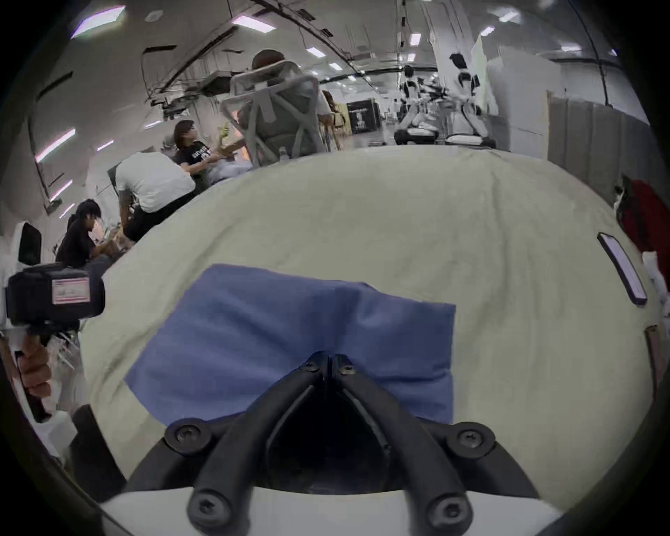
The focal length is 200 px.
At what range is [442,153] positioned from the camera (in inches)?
21.20

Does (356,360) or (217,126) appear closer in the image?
(356,360)

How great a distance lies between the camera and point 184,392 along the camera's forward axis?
0.095 m

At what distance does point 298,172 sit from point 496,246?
60.8 cm

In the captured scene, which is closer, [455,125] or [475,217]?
[475,217]

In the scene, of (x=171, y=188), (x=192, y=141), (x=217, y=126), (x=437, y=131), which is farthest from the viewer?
(x=217, y=126)

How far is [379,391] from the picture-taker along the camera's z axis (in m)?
0.069

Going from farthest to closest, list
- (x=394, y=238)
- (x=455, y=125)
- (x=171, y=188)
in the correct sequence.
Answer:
(x=455, y=125)
(x=171, y=188)
(x=394, y=238)

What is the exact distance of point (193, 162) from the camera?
118.1 cm

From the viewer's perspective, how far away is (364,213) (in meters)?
0.284

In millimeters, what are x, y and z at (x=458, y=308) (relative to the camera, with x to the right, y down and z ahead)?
(98, 32, 137)

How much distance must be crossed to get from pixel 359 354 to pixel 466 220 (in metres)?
0.228

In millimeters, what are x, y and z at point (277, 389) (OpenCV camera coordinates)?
(-23, 50, 70)

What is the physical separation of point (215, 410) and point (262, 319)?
0.073m

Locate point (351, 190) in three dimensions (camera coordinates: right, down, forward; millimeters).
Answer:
(33, -154, 374)

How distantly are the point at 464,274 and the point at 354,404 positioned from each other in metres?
0.156

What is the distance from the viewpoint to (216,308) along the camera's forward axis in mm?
135

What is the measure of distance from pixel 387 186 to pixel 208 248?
1.170 feet

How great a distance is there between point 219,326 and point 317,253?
13.5 centimetres

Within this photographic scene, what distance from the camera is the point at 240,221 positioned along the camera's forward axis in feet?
1.235

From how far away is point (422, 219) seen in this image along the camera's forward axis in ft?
0.798

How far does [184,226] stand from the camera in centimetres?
51.0

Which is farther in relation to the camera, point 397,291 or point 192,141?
point 192,141
